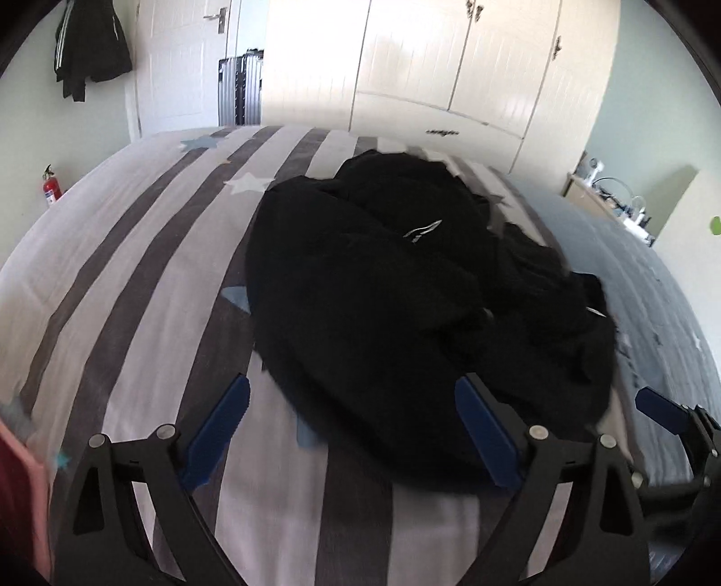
Pixel <274, 193> — depth?
=> ~25.5 cm
The bed at <135, 280> — depth?
=> ~19.9 cm
Pixel <259, 351> — depth?
=> ~17.4 cm
